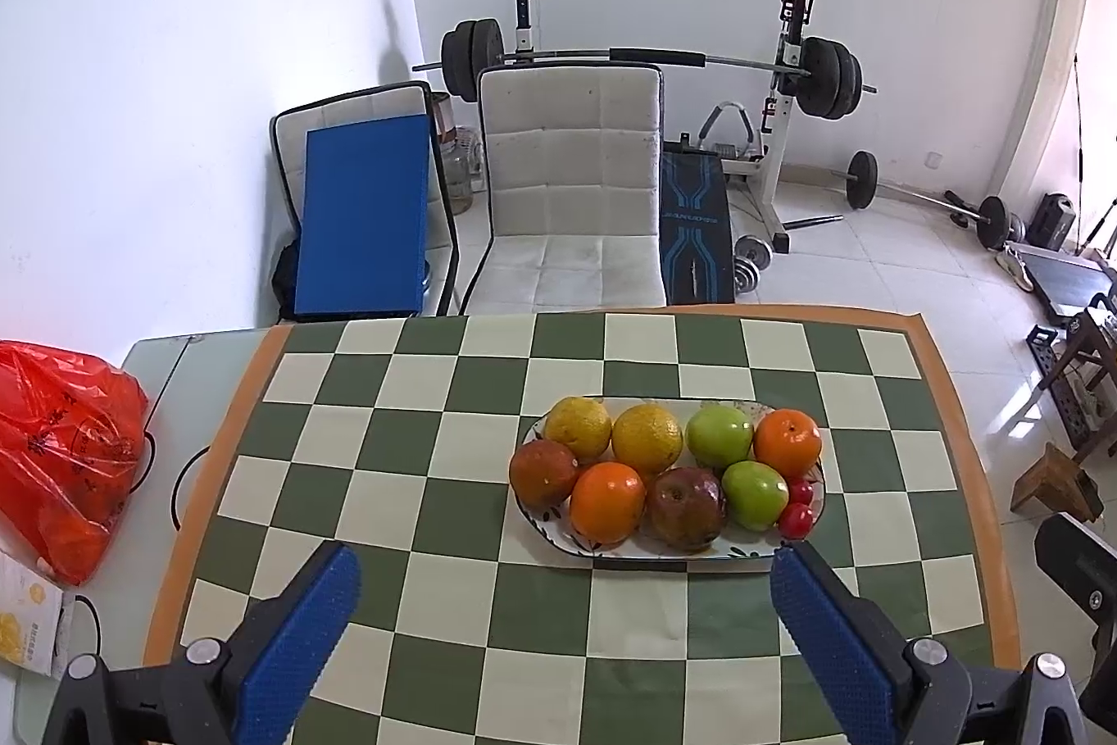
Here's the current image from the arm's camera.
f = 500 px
**If air were blown at the oval plate located at (754, 547) from the outside inward toward the photo's middle, which way would the oval plate located at (754, 547) be pushed, right or left?**
Left

**Where should a robot be, right or left of the orange located at (787, 442), to push it away from the side edge of the picture it's nearest?**
Right

**Shove the green apple away from the dark red fruit located at (543, 472): does it go left or right in this picture?**
Right

